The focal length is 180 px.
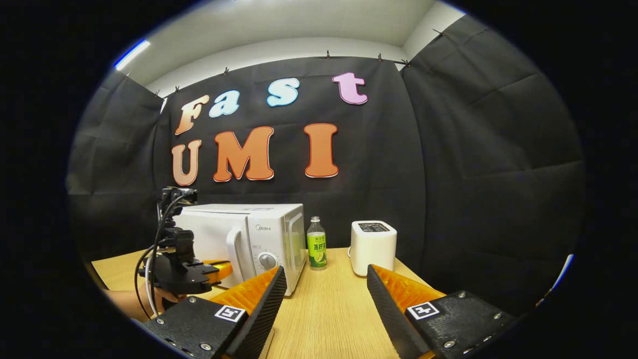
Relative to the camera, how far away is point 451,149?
62.1 cm

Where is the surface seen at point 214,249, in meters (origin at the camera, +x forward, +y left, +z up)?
(0.336, 0.256, -0.187)

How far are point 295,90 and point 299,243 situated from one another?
86.1cm

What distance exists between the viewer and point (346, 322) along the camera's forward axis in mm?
230

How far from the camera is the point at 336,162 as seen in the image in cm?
78.3

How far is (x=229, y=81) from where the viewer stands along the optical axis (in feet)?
2.908

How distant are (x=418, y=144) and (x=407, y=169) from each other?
170 millimetres

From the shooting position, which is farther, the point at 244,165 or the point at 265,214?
the point at 244,165

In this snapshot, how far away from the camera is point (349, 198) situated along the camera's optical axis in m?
0.763

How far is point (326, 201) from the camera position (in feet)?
2.515

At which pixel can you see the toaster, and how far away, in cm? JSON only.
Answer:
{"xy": [373, 246], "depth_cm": 41.9}

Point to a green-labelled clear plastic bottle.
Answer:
(315,251)

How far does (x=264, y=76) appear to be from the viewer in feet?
2.877

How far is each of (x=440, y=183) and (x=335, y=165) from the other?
1.671 ft

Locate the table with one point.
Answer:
[328, 328]

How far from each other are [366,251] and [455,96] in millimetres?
906

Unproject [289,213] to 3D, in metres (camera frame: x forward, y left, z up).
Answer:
(0.397, 0.070, -0.091)

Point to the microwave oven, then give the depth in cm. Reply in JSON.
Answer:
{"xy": [246, 238], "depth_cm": 32.8}

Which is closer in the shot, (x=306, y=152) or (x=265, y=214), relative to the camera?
(x=265, y=214)

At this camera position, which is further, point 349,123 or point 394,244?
point 349,123

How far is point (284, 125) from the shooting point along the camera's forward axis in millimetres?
813
